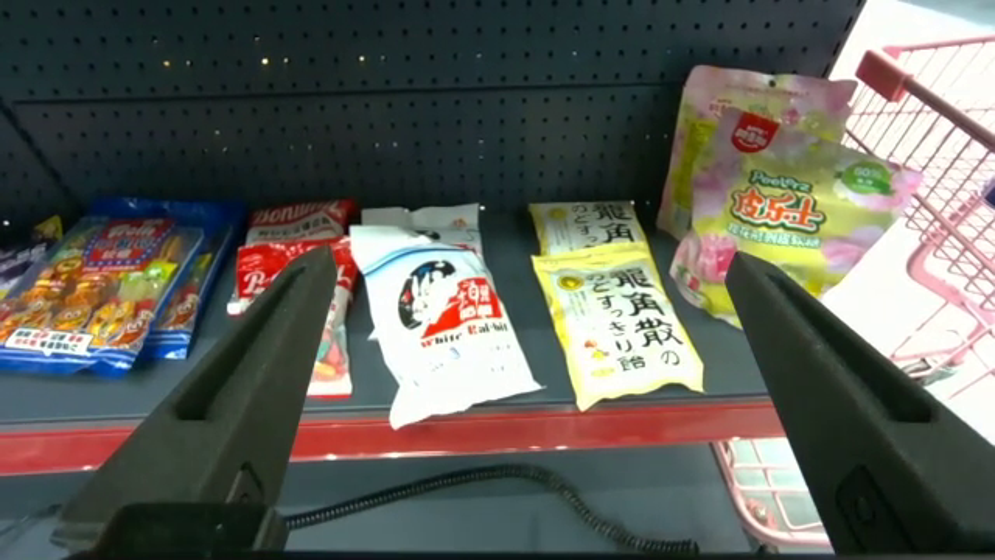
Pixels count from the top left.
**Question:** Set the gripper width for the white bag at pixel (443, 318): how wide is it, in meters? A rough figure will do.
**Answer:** 0.12 m

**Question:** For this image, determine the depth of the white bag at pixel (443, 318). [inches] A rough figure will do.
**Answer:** 18 in

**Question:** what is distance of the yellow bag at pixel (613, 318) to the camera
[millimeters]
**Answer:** 501 mm

